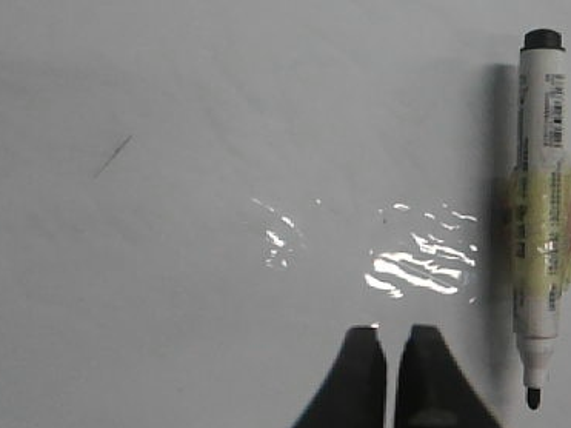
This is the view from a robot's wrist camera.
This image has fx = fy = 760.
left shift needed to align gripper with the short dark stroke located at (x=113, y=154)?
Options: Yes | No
Yes
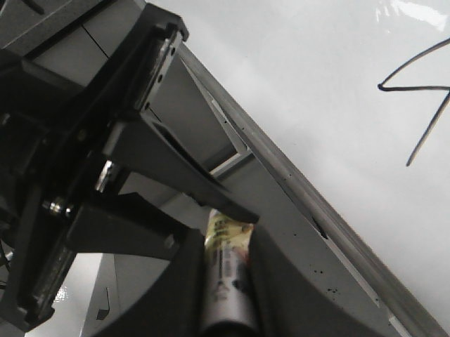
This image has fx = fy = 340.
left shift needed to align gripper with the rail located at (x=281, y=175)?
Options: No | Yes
No
